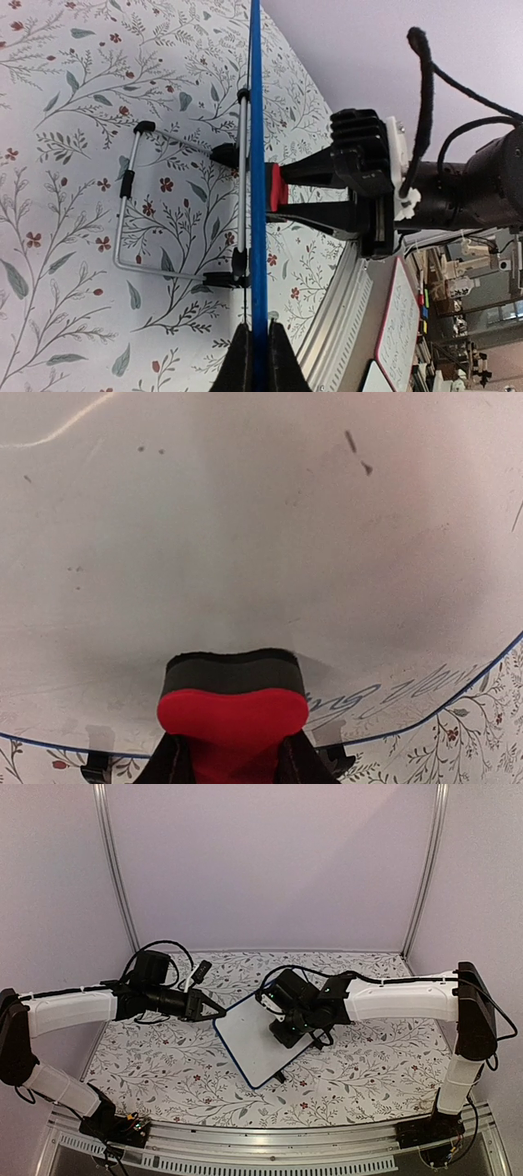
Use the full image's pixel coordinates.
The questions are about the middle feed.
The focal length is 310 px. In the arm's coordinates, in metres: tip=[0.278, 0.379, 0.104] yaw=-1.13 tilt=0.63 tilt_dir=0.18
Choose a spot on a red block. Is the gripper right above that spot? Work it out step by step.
Red block: pixel (234, 712)
Going straight down, the gripper lands at: (234, 722)
Gap right in the image ~ -0.005 m
Gap up in the image ~ 0.011 m
Image right, in the arm's axes = (cos(yaw), sin(yaw)) = (cos(-1.13), sin(-1.13)) = (0.427, -0.904)
Image up, in the arm's axes = (-sin(yaw), cos(yaw)) = (0.904, 0.427)
Move = gap right * image right + gap up * image up = -0.005 * (0.427, -0.904) + 0.011 * (0.904, 0.427) = (0.008, 0.009) m
Target = tip + move = (0.278, 0.379) + (0.008, 0.009) = (0.286, 0.388) m
Length of the move = sqrt(0.008**2 + 0.009**2) = 0.012 m
Lined up (within 0.02 m)? 0.012 < 0.02, so yes
